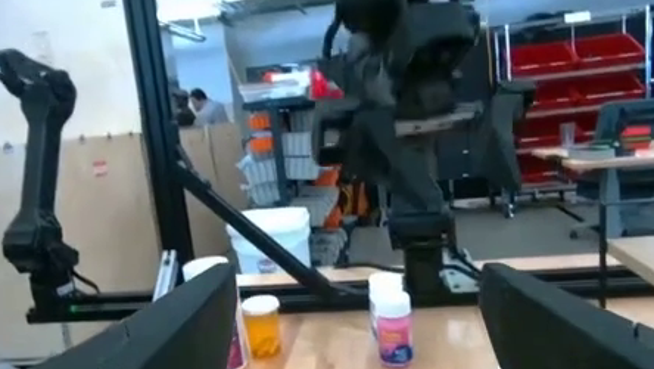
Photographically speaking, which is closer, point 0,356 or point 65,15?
point 0,356

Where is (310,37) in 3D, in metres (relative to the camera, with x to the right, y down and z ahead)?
(-0.167, -1.413, 4.641)

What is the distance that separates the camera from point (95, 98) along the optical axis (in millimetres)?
2710

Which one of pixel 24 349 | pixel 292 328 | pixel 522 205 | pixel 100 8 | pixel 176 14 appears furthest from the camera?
pixel 176 14

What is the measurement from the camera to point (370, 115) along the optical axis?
1.134ft

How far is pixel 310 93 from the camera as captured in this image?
285.5 centimetres

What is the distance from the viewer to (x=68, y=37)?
269.1cm

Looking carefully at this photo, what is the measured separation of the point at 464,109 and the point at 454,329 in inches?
12.81

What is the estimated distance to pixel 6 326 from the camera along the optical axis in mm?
2155

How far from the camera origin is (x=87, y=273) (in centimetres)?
231.6

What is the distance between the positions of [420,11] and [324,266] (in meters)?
2.72

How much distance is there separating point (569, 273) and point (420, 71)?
473 mm

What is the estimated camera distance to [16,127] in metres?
2.10

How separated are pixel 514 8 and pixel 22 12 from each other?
3865 millimetres

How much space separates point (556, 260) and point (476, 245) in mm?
2715

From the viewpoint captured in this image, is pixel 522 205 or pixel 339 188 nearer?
pixel 339 188

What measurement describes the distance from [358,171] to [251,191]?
247.4 centimetres

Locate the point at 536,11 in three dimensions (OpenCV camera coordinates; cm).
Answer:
(187.5, -154.6, 434.8)

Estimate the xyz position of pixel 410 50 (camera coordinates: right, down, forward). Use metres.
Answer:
(0.060, -0.096, 0.350)

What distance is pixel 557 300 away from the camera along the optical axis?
0.08 m

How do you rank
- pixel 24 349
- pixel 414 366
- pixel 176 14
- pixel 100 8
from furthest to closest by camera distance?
pixel 176 14
pixel 100 8
pixel 24 349
pixel 414 366

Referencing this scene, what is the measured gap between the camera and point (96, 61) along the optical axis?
2696mm

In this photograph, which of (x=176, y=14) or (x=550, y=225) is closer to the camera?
(x=550, y=225)
